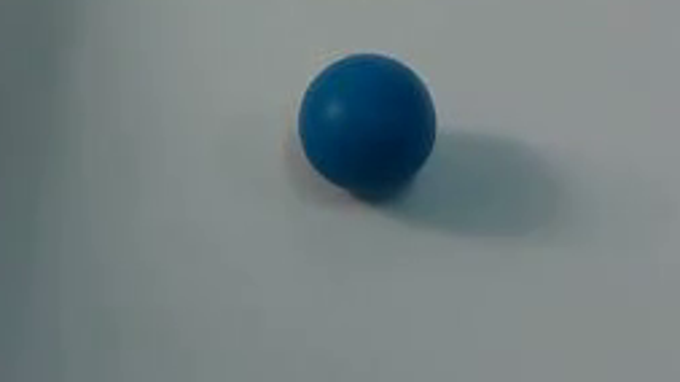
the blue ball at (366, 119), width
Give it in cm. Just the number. 4.0
